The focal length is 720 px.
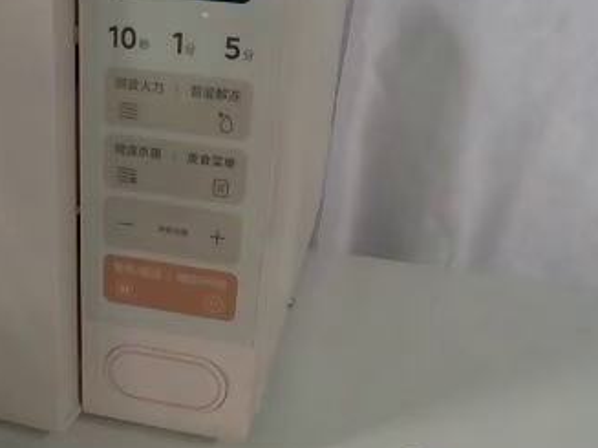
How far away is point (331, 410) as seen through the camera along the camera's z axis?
384 mm

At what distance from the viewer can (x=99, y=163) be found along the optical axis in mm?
285

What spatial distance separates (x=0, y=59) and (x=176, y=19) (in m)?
0.074

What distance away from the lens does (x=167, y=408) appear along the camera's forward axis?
12.87 inches

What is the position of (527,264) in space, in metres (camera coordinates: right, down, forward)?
(0.199, 0.036, 0.656)

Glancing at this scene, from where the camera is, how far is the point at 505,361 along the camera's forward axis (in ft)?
1.488

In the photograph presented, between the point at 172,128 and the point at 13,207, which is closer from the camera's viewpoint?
the point at 172,128

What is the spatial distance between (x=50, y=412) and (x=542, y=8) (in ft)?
1.544

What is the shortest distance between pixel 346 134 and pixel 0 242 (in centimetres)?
37.7

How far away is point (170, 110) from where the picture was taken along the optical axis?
0.898 feet

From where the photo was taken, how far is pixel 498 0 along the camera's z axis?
58.3 cm

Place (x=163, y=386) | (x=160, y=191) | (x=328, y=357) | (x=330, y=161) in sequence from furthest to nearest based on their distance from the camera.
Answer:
(x=330, y=161)
(x=328, y=357)
(x=163, y=386)
(x=160, y=191)

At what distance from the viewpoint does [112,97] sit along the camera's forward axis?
274 millimetres

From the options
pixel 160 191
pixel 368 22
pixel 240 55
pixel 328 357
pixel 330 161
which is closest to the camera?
pixel 240 55

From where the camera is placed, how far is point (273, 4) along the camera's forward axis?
257 mm

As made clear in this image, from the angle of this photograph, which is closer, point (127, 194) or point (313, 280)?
point (127, 194)

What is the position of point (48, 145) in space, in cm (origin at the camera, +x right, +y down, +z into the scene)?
(-10.2, -3.2, 28.5)

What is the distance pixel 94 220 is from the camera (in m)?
0.294

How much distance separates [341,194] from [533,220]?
16.5 cm

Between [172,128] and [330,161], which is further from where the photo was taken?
[330,161]

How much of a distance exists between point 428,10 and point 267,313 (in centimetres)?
35.6

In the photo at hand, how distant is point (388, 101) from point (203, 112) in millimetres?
366

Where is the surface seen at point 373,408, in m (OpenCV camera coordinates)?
(0.040, 0.099, 0.391)
